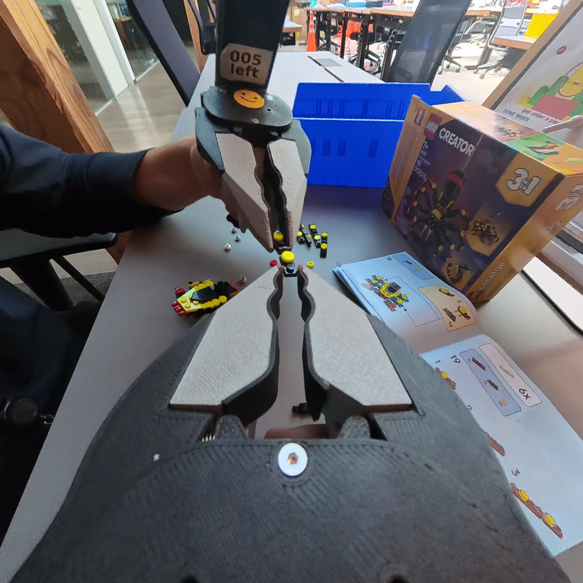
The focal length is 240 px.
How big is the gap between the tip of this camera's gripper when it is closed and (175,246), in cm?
24.1

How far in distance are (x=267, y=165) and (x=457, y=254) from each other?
20.5cm

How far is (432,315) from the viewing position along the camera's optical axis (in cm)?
23.4

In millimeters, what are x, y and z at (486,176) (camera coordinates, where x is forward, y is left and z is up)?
(205, -164, 97)

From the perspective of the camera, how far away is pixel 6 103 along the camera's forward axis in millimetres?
706

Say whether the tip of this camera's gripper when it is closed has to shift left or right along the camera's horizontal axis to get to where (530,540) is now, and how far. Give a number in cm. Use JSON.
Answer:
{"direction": "right", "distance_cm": 4.2}

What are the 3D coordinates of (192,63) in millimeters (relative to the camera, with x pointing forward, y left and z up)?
(1055, 428, 983)

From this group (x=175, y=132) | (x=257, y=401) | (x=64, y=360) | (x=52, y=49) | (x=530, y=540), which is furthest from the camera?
(x=52, y=49)

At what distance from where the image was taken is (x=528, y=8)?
327.2 cm

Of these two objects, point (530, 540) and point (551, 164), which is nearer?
point (530, 540)

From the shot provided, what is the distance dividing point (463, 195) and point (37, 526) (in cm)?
41.0

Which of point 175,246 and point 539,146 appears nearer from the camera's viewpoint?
point 539,146

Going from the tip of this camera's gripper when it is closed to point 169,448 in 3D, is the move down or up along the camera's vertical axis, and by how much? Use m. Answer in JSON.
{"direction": "down", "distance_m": 0.049}

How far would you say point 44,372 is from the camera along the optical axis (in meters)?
0.28

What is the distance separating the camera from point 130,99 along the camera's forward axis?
137.75 inches

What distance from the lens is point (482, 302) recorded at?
0.27 m

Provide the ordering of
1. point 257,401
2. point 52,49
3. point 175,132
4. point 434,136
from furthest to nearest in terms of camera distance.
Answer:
1. point 52,49
2. point 175,132
3. point 434,136
4. point 257,401

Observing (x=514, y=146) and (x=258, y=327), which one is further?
(x=514, y=146)

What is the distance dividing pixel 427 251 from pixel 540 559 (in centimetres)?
29.3

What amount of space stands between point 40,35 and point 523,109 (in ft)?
3.81

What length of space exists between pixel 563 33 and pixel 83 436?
563 millimetres

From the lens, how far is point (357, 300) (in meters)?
0.27

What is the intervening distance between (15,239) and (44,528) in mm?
471

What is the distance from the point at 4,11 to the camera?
1.936ft

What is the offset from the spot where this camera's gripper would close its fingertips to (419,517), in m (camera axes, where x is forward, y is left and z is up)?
(-0.110, -0.023, -0.053)

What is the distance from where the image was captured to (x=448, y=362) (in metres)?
0.22

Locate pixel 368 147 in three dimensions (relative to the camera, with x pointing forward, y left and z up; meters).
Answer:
(0.366, -0.115, 0.216)
